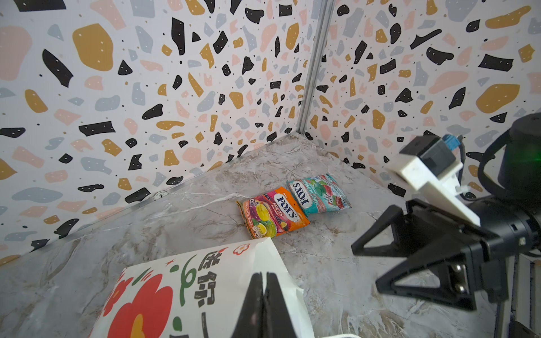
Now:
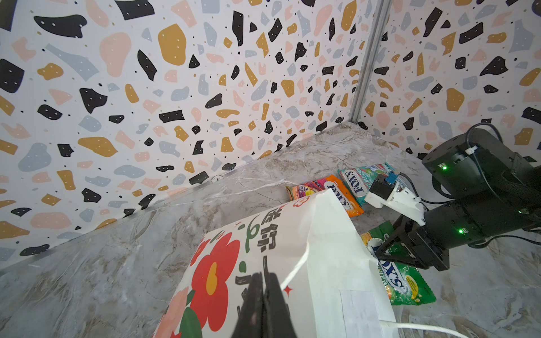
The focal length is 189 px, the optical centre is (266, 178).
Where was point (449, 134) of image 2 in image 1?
[375, 147]
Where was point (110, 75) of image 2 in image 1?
[1, 78]
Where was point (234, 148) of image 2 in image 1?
[180, 161]
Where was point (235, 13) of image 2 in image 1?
[174, 20]
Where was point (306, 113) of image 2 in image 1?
[256, 124]
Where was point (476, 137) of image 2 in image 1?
moved
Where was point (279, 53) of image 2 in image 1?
[225, 65]
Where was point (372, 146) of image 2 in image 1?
[316, 157]
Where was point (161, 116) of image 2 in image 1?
[81, 128]
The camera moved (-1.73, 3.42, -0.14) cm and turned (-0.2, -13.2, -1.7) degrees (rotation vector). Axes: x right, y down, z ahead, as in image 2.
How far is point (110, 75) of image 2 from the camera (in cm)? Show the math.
Match in image 1: (1, 78)
Lens distortion: small, but non-square pixels can throw off triangulation
Estimated depth ≈ 35.6 cm
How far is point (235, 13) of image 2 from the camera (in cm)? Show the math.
Match in image 1: (174, 20)
Lens distortion: small, but non-square pixels can throw off triangulation
Estimated depth ≈ 40.7 cm
